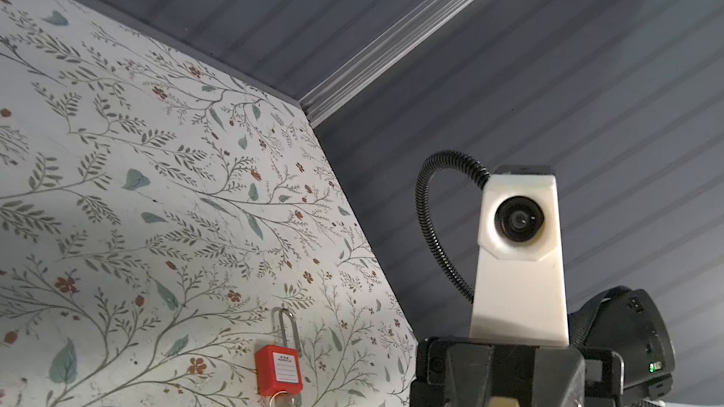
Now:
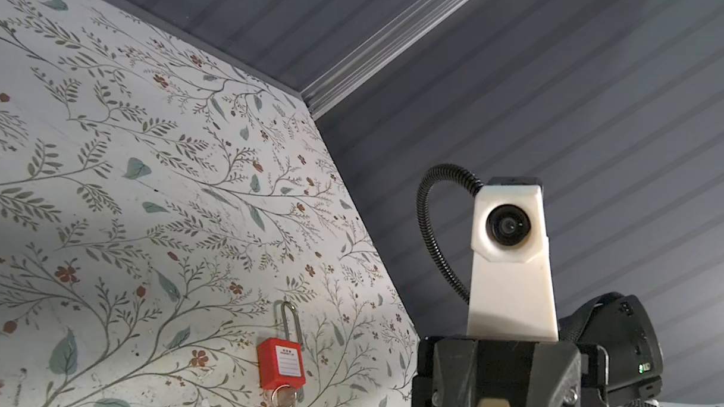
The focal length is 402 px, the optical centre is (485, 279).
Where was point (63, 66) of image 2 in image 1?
[64, 81]
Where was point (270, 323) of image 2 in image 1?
[268, 331]
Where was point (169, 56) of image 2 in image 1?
[168, 68]
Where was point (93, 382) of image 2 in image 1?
[92, 391]
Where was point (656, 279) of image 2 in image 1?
[655, 281]
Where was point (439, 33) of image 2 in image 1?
[435, 40]
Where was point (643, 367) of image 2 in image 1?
moved
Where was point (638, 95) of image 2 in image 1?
[632, 99]
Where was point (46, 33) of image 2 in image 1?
[46, 48]
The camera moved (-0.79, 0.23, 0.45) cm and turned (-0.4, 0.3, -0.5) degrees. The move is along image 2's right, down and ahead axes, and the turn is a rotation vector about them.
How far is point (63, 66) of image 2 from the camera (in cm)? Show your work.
Match in image 1: (64, 81)
Lens distortion: small, but non-square pixels can throw off triangulation
Estimated depth ≈ 36.1 cm
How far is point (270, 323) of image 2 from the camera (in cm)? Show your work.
Match in image 1: (268, 331)
Lens distortion: small
Corrected for the turn = (268, 331) rotated by (0.4, -0.3, 0.5) degrees = (265, 326)
Parallax in x = 265 - 270 = -5 px, too small to triangulate
Estimated depth ≈ 44.3 cm
